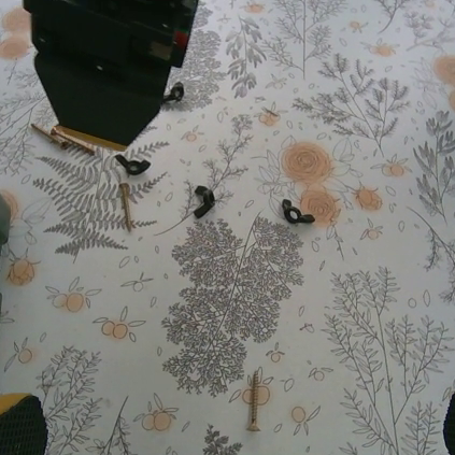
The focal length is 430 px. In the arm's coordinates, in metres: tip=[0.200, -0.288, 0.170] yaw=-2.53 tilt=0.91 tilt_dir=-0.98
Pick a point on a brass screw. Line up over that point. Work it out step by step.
Brass screw: at (254, 427)
Where the gripper would land: (242, 446)
Gap right in the picture ~ 0.007 m
Gap up in the picture ~ 0.011 m
Picture right, in the arm's axes = (cos(yaw), sin(yaw)) = (cos(-2.53), sin(-2.53)) = (-0.819, -0.574)
Picture up, in the arm's axes = (-sin(yaw), cos(yaw)) = (0.574, -0.819)
Move = gap right * picture right + gap up * picture up = 0.007 * (-0.819, -0.574) + 0.011 * (0.574, -0.819) = (0.001, -0.013) m
New position = tip + move = (0.200, -0.288) + (0.001, -0.013) = (0.201, -0.301) m
Distance to move = sqrt(0.001**2 + (-0.013)**2) = 0.013 m
Lined up before moving (within 0.02 m)? 0.013 < 0.02, so yes
